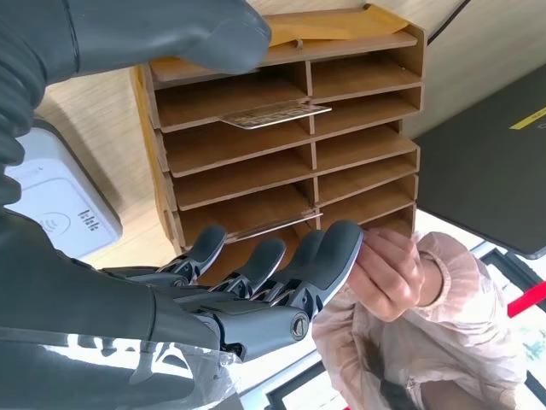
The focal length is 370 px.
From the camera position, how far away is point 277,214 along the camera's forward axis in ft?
0.833

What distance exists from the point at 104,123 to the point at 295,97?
0.139m

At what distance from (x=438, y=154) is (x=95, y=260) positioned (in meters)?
0.358

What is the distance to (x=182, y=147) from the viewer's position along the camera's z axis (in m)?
0.228

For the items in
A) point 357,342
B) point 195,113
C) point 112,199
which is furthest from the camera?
point 357,342

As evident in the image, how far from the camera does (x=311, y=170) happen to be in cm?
25.3

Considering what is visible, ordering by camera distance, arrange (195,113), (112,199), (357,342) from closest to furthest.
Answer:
(195,113)
(112,199)
(357,342)

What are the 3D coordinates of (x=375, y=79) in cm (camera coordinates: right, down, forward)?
(7.2, -8.8, 25.9)

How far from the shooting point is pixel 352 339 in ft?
2.860

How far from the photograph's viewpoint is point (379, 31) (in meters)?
0.260

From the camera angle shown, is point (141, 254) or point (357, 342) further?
point (357, 342)

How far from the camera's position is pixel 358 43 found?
0.241 m

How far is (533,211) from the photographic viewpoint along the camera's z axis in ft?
0.823

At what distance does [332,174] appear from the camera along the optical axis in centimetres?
28.3

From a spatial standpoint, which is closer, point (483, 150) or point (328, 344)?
point (483, 150)

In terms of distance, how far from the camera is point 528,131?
343 millimetres

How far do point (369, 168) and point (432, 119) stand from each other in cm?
19.6

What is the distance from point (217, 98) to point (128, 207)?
149 mm

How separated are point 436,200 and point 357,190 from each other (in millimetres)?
90

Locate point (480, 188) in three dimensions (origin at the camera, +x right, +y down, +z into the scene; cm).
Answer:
(17.0, -1.3, 30.2)

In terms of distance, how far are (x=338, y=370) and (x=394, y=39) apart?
799mm

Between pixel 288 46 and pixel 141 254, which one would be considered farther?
pixel 141 254

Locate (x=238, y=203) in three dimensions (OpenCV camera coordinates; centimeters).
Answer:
(-2.4, -0.1, 25.8)
